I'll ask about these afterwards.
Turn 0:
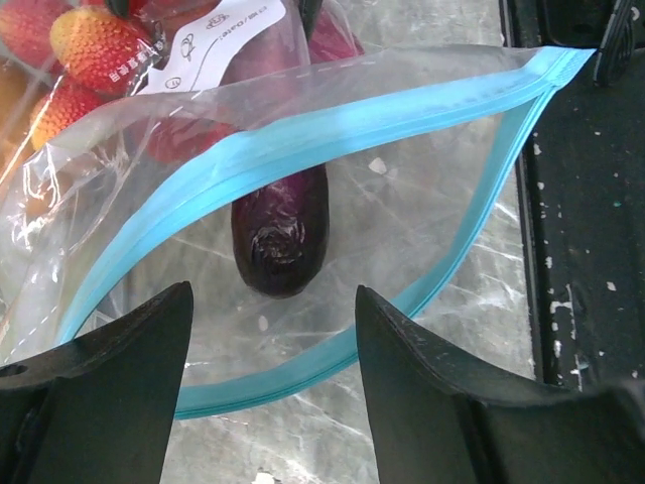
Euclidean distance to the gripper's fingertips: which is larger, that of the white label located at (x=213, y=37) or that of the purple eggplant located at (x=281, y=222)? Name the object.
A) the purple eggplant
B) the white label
B
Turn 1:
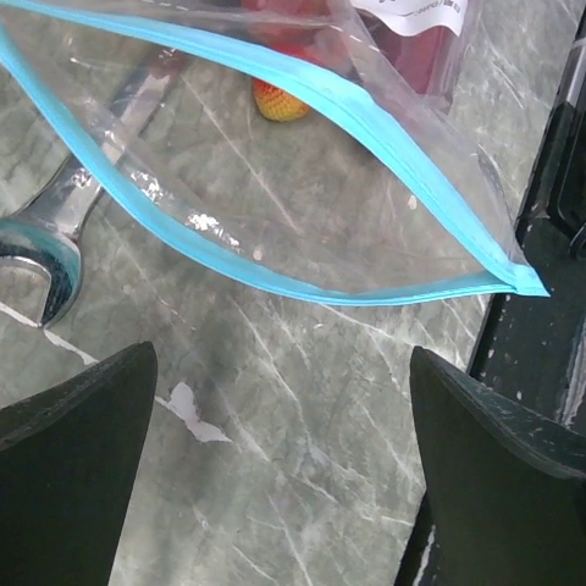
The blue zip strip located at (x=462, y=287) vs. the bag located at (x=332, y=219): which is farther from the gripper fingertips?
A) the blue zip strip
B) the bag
B
